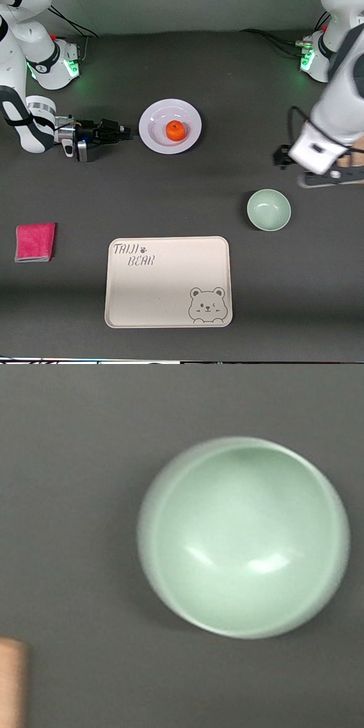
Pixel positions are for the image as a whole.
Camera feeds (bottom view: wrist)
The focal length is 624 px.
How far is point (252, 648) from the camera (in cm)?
49.5
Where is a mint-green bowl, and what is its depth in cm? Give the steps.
Position in the image: (242, 534)
Edge pixels: (199, 627), (288, 449)
Apparent size = sqrt((288 - 199)^2 + (627 - 449)^2) = 199 px
Physical size ≈ 13.6 cm
Depth = focal length * physical size / apparent size = 624 * 13.6 / 199 = 42.6 cm
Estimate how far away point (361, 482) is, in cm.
46.8
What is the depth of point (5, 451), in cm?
46.9
